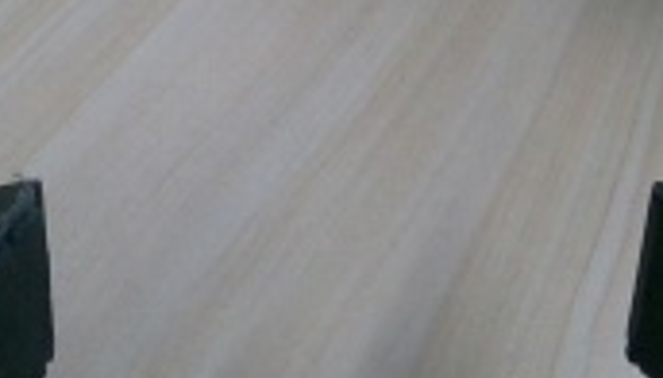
Question: Which is closest to the camera between the spot at column 186, row 372 and the spot at column 429, row 59?
Answer: the spot at column 186, row 372

Question: Estimate, in the real 3D scene, the distance from the spot at column 576, row 337 to the spot at column 464, row 318.
Answer: 2.1 cm

Question: I need the depth offset of the spot at column 487, row 17 relative to the spot at column 576, row 337, please.
Answer: 4.5 cm

Question: how far between the spot at column 476, row 217 and the spot at column 487, row 17
Answer: 5.8 cm

Question: I'd like the distance from the camera to the spot at column 476, row 217.
Answer: 16.9 cm

Question: Give me the direct distance from the spot at column 530, row 125 to the spot at column 429, row 59.
Answer: 2.7 cm

